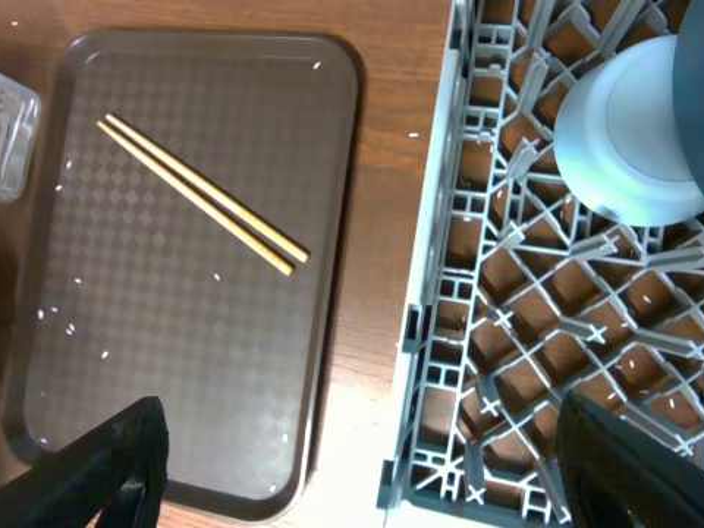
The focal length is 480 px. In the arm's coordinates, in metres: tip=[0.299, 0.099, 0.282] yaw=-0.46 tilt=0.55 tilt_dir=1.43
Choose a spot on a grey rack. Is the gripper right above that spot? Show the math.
Grey rack: at (654, 320)
Spot straight below the gripper: (435, 339)
Error right in the image ≈ 0.157 m
Error up in the image ≈ 0.016 m
Image right, in the arm's axes = (cos(yaw), sin(yaw)) = (cos(-0.46), sin(-0.46)) = (0.896, -0.444)
Image up, in the arm's axes = (-sin(yaw), cos(yaw)) = (0.444, 0.896)
Move = error right × image right + error up × image up = 0.157 × (0.896, -0.444) + 0.016 × (0.444, 0.896) = (0.148, -0.055) m
New position = tip + move = (0.299, 0.099) + (0.148, -0.055) = (0.447, 0.044) m
Length of the move = √(0.148² + (-0.055)²) = 0.158 m
Lined up (within 0.02 m)? 0.158 ≥ 0.02, so no
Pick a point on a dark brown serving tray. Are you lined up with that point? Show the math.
Dark brown serving tray: at (182, 323)
Spot straight below the gripper: (435, 339)
Error right in the image ≈ -0.222 m
Error up in the image ≈ 0.009 m
Image right, in the arm's axes = (cos(yaw), sin(yaw)) = (cos(-0.46), sin(-0.46)) = (0.896, -0.444)
Image up, in the arm's axes = (-sin(yaw), cos(yaw)) = (0.444, 0.896)
Move = error right × image right + error up × image up = -0.222 × (0.896, -0.444) + 0.009 × (0.444, 0.896) = (-0.195, 0.107) m
New position = tip + move = (0.299, 0.099) + (-0.195, 0.107) = (0.104, 0.206) m
Length of the move = √((-0.195)² + 0.107²) = 0.222 m
Lined up (within 0.02 m)? 0.222 ≥ 0.02, so no
